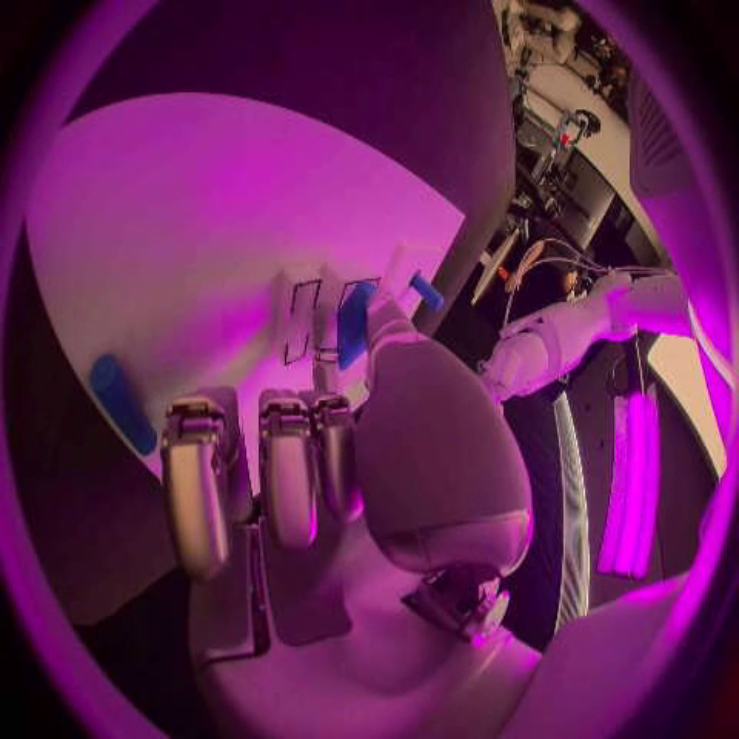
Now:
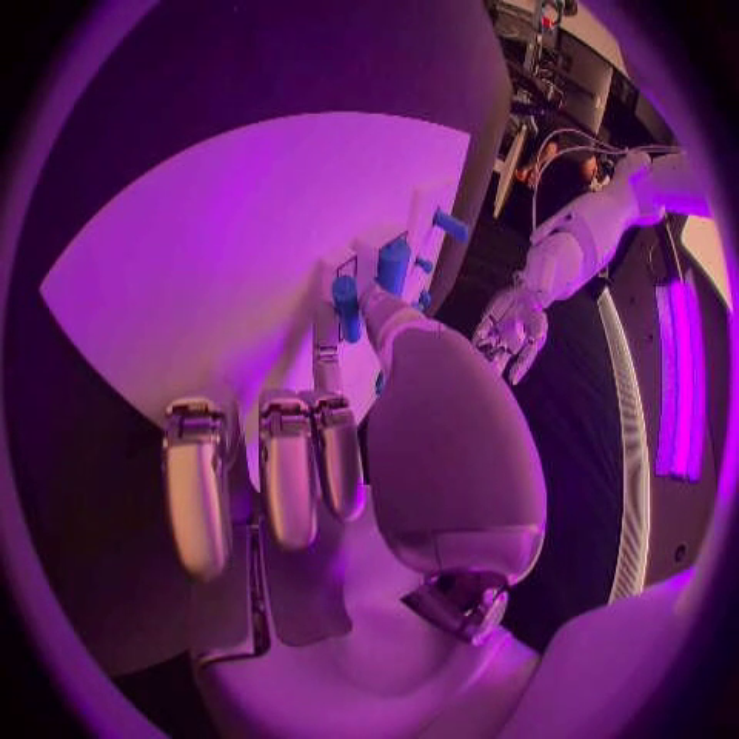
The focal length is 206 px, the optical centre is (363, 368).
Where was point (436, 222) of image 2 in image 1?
[413, 284]
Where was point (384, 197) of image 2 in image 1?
[366, 237]
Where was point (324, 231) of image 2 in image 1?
[296, 243]
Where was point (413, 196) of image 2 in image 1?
[396, 249]
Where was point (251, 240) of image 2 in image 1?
[219, 217]
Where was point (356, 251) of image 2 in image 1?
[323, 276]
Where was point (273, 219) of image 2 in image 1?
[247, 205]
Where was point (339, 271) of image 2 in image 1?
[298, 288]
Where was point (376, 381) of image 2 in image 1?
hidden
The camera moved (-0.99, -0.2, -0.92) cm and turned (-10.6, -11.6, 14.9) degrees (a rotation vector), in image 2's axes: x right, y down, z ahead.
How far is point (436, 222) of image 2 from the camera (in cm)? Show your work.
Same point in image 1: (413, 284)
Lens distortion: too large to triangulate
Estimated depth ≈ 21.2 cm
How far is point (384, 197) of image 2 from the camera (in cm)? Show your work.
Same point in image 1: (366, 237)
Lens distortion: too large to triangulate
Estimated depth ≈ 13.5 cm
